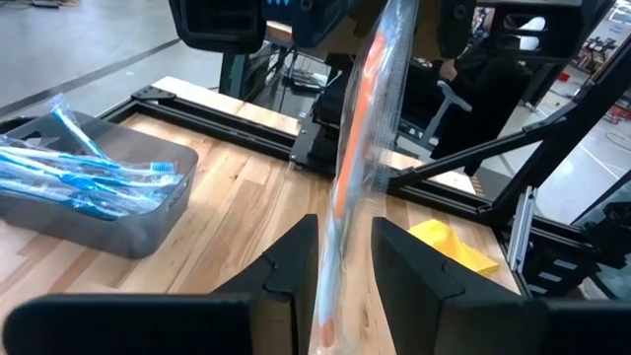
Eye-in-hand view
The yellow cloth at (432, 232), relative to the gripper: left side or right side?
To reach the yellow cloth at (432, 232), the hand has to go right.
How far forward of the tool tip is the yellow cloth at (432, 232), along the tool axis? (Unit: centimetres)
The approach depth from the fingertips to the yellow cloth at (432, 232) is about 35.8 centimeters.
